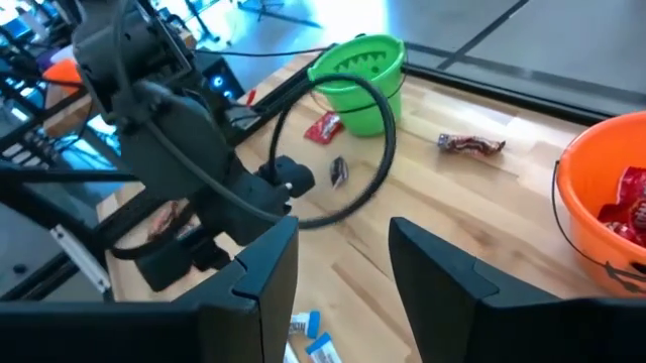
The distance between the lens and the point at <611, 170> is 33.8 centimeters.
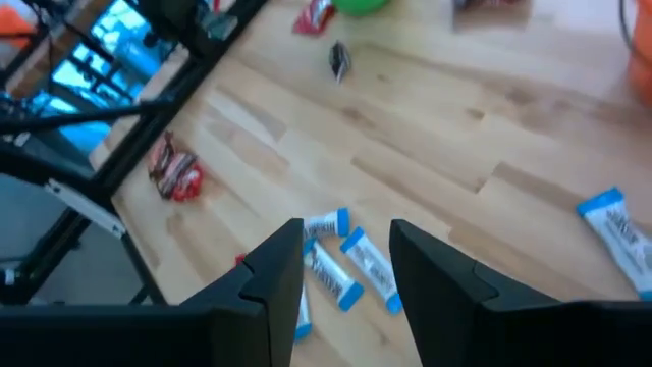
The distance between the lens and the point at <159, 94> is 69.6 centimeters.
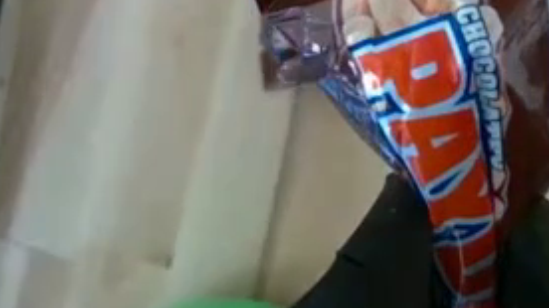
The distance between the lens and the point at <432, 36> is 7.9 centimeters.
